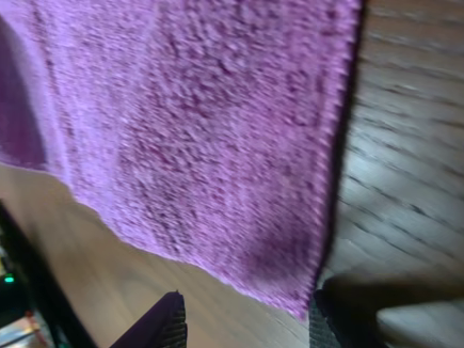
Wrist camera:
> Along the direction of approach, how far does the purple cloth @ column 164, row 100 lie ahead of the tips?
Around 1.6in to go.
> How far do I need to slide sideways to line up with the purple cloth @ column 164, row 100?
Roughly 1.0in to the left.
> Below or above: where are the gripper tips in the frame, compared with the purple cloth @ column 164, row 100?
In the frame, the gripper tips are below the purple cloth @ column 164, row 100.
